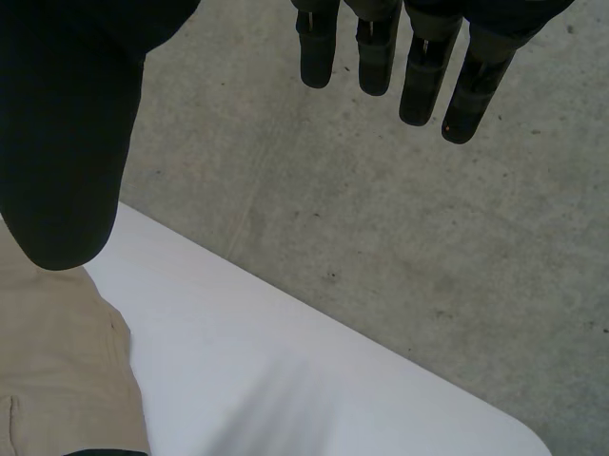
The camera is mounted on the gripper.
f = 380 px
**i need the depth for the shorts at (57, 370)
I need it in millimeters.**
That's 313 mm.

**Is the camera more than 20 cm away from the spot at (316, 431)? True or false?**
true

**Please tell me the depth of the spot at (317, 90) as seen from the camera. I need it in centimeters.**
Around 67 cm.

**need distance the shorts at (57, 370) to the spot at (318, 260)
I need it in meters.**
It comes to 0.47 m.

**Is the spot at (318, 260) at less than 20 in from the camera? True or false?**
false

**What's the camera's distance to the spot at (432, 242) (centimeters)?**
Somewhere near 66 cm.

